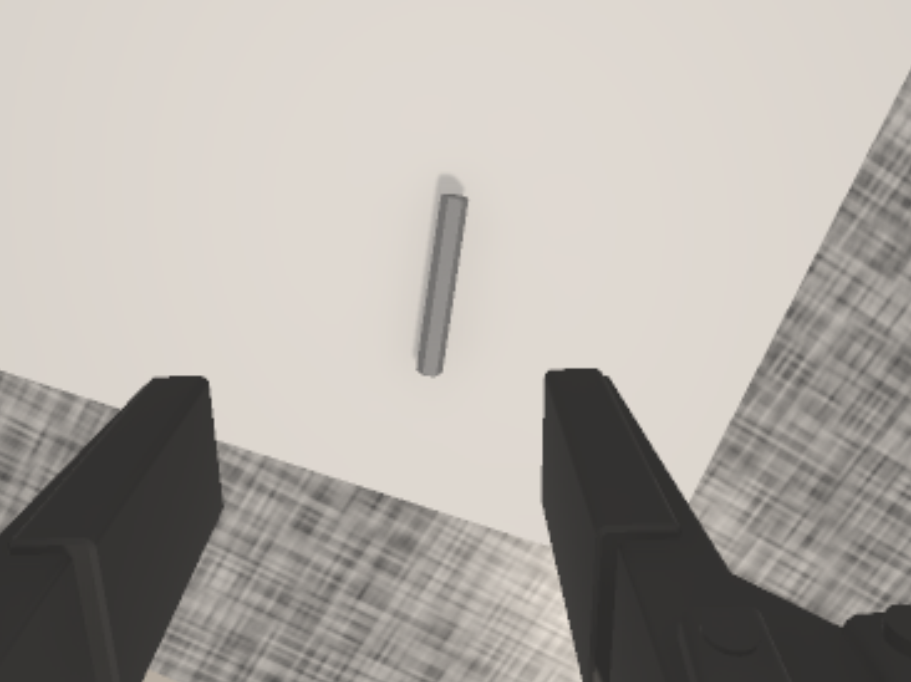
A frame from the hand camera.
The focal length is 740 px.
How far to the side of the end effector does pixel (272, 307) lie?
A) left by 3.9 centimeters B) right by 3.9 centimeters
A) left by 3.9 centimeters
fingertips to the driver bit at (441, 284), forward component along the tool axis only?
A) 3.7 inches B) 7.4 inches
A) 3.7 inches
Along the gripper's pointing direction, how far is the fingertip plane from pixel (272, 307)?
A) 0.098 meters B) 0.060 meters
A) 0.098 meters
